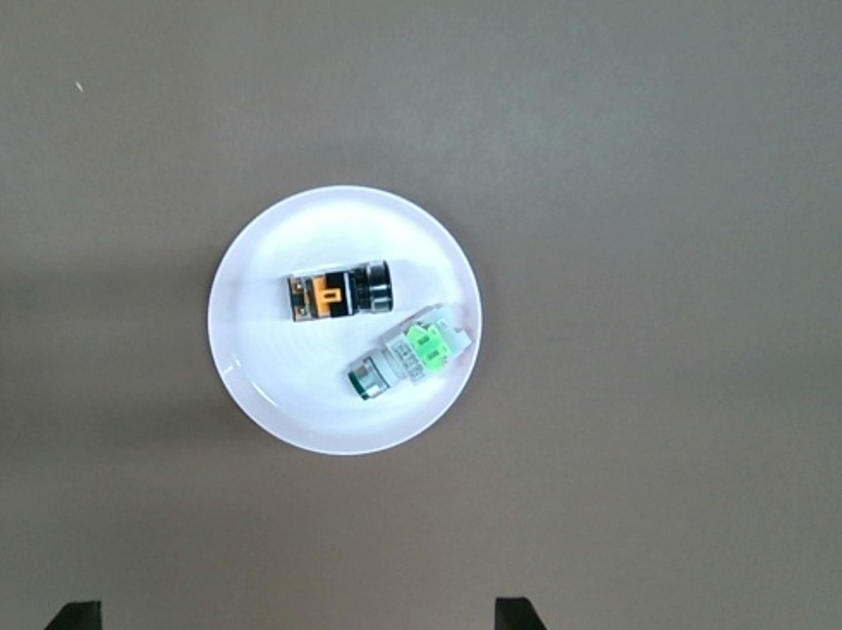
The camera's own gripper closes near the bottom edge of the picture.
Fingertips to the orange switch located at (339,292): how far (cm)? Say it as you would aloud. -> Twenty-eight centimetres
